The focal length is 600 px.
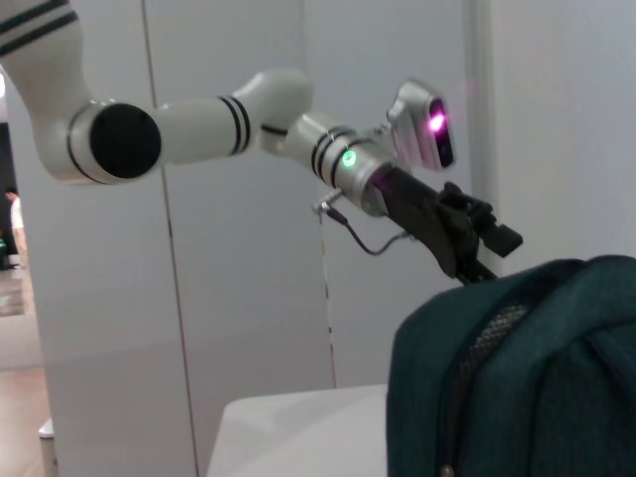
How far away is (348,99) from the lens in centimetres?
143.6

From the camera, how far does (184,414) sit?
69.49 inches

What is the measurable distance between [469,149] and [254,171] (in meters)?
0.558

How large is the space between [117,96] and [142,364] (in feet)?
2.457

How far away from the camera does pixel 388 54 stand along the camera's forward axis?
1406 mm

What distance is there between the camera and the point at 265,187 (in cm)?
161.0

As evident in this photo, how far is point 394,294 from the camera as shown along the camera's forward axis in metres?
1.621

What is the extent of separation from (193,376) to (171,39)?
3.018ft

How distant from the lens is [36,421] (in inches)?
125.52

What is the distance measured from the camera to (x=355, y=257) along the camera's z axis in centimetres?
161.2

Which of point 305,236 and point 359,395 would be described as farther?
point 305,236

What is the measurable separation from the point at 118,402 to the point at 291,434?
1250 mm

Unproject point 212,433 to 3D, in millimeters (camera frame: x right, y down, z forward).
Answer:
(-329, 567, 1775)

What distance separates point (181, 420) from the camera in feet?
5.807

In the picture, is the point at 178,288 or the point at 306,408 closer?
the point at 306,408

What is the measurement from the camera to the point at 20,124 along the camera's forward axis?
161.9 cm

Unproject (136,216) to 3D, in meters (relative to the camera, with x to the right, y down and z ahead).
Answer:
(-0.514, -0.067, 1.652)

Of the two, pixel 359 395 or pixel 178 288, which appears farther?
pixel 178 288

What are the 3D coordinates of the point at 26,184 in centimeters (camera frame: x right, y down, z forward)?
(-81.1, -15.3, 165.1)

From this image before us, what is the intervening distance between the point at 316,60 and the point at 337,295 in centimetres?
62.4

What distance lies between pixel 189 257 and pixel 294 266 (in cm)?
29.3
